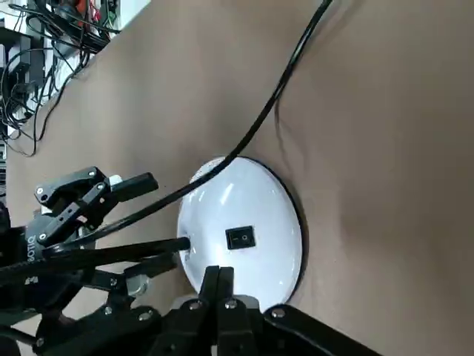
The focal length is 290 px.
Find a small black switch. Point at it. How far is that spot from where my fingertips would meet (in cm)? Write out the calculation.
Where the fingertips would meet: at (222, 279), depth ≈ 15.6 cm
Small black switch: at (241, 237), depth ≈ 22.8 cm
Ahead = object depth - fingertip depth = 22.8 - 15.6 = 7.2 cm
Right of the fingertips ≈ 1.1 cm
Down from the fingertips ≈ -0.8 cm
Straight-line distance = √(ahead² + right² + down²) = √(7.2² + 1.1² + (-0.8)²) = 7.3 cm
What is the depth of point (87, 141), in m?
0.49
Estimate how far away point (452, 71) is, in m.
0.15
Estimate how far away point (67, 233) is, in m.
0.22
